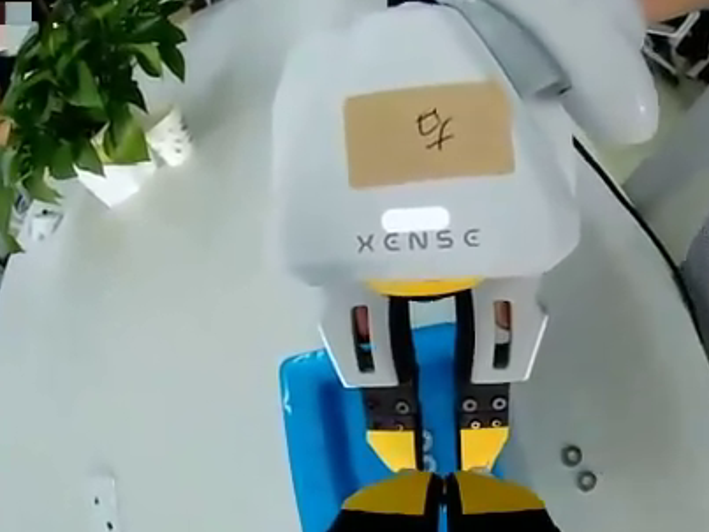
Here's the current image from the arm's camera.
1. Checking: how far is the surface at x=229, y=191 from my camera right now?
42.3 cm
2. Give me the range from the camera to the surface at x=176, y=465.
27.0 cm
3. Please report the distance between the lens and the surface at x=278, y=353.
29.8 cm
